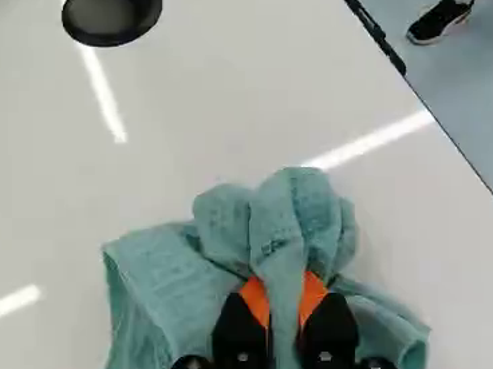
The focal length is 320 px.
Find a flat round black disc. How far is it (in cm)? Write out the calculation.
Location: (110, 8)
Opposite edges: (62, 14), (161, 4)
Span in the image = √((161 - 62)² + (14 - 4)²) = 100 px
Physical span ≈ 8.8 cm
Depth = focal length · physical span / span in the image = 320 · 8.8 / 100 = 28.2 cm
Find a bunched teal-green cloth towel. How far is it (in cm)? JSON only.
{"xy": [304, 203], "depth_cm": 15.8}
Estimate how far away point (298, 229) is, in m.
0.145
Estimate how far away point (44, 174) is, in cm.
23.6
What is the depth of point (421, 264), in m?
0.221
